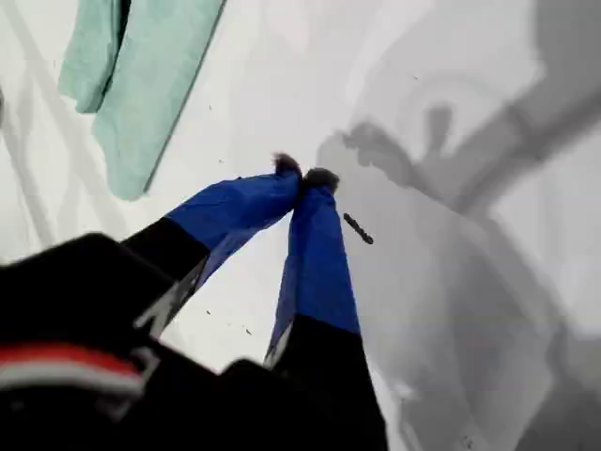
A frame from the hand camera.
How far off is the spot at pixel x=508, y=349 from whoever took this picture?
Options: 206 mm | 67 mm | 142 mm | 97 mm
142 mm
How far off is the spot at pixel x=531, y=62 from whoever took this picture?
Options: 194 mm | 80 mm | 52 mm | 125 mm
125 mm
How far off is the spot at pixel x=556, y=361 from whoever took this picture?
Options: 91 mm | 42 mm | 133 mm | 62 mm
133 mm
How far off is the spot at pixel x=441, y=425 from whoever took this picture?
Options: 321 mm | 631 mm | 163 mm | 1242 mm
163 mm
